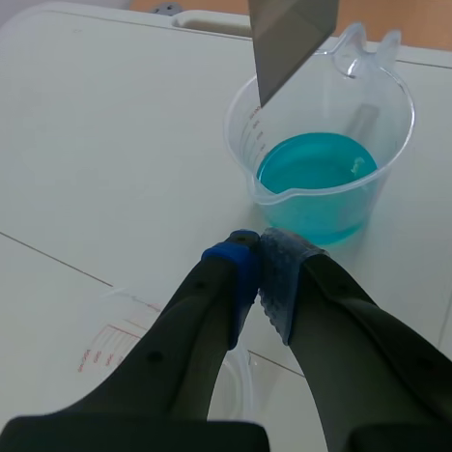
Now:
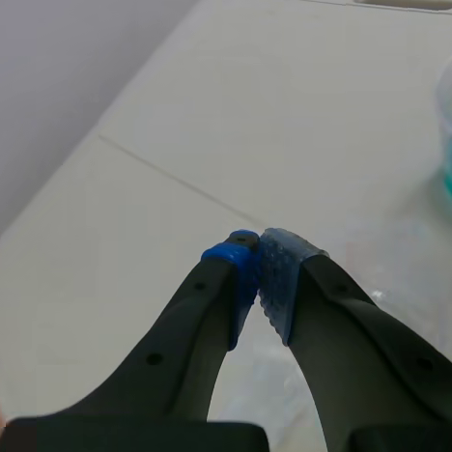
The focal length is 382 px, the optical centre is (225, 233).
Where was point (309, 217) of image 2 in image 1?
[134, 261]
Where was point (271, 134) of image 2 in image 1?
[92, 169]
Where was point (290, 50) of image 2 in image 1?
[108, 75]
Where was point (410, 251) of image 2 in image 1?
hidden
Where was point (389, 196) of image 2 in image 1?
[212, 230]
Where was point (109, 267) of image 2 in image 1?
out of view
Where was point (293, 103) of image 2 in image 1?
[113, 134]
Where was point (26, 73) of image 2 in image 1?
out of view
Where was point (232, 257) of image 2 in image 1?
on the gripper
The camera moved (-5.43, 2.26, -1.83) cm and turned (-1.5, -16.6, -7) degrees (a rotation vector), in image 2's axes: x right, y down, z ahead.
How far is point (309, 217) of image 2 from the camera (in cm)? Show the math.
In image 1: (134, 261)
Lens distortion: small
Corrected for the turn = (134, 261) rotated by (1.5, 16.6, 7) degrees = (244, 246)
Disparity in x = 244 − 309 = -65 px
Pixels from centre = 244 − 225 = 19 px
Depth = (focal length × move right − pixels from centre × move ahead) / disparity = (382 × (-5.43) − 19 × (-1.83)) / (-65) = (-2074.26 − (-34.77)) / (-65) = -2039.49 / (-65) = 31.4 cm
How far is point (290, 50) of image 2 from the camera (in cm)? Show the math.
In image 1: (108, 75)
Lens distortion: small
Corrected for the turn = (108, 75) rotated by (1.5, 16.6, 7) degrees = (241, 63)
Disparity in x = 241 − 290 = -49 px
Pixels from centre = 241 − 225 = 16 px
Depth = (focal length × move right − pixels from centre × move ahead) / disparity = (382 × (-5.43) − 16 × (-1.83)) / (-49) = (-2074.26 − (-29.28)) / (-49) = -2044.98 / (-49) = 41.7 cm
